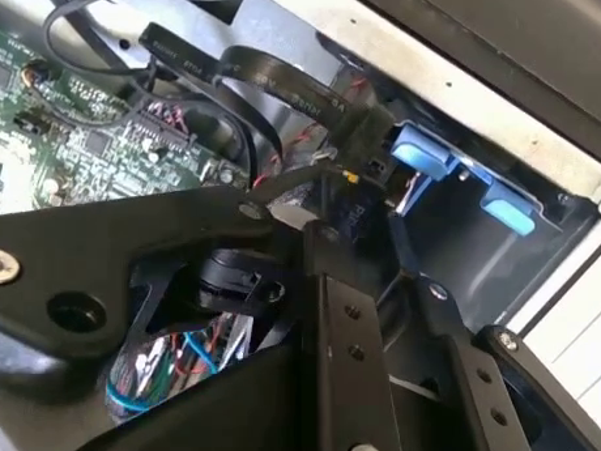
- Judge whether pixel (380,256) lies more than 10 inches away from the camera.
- no
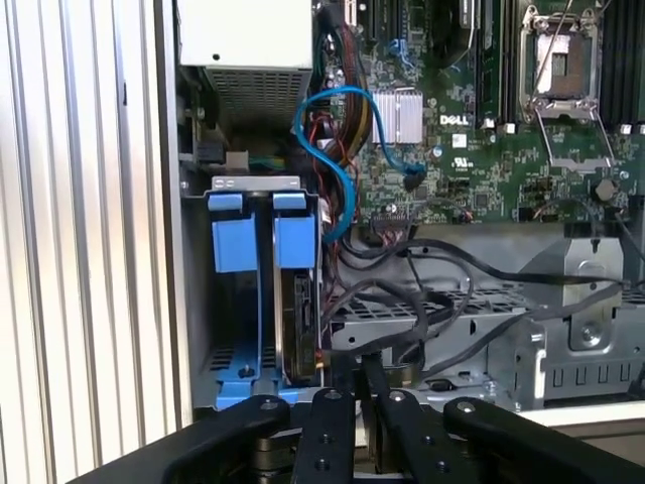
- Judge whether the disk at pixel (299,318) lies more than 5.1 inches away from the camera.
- yes
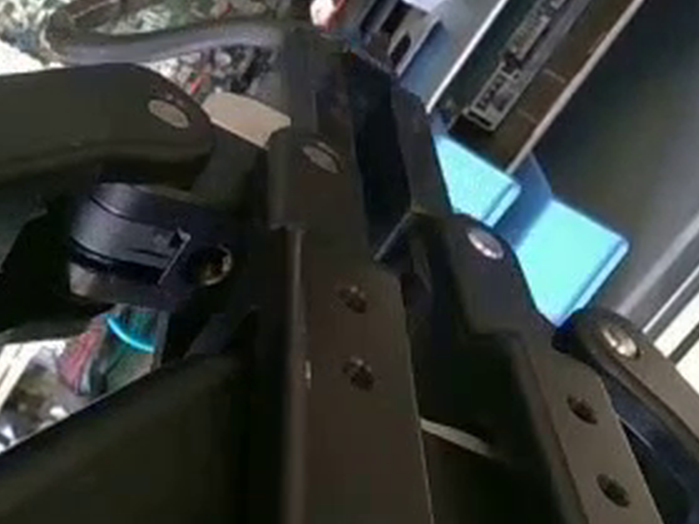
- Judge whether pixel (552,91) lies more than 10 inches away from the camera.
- no
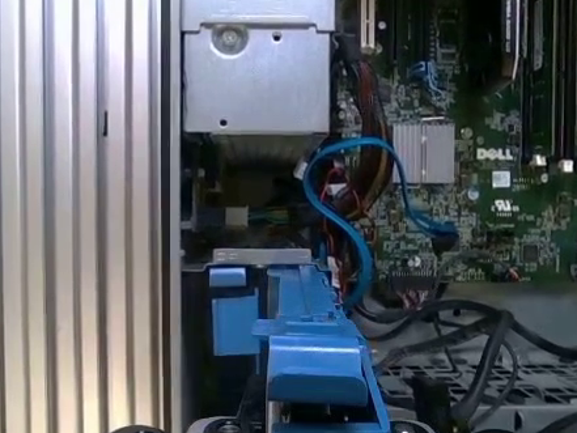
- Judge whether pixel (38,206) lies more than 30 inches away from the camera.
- no
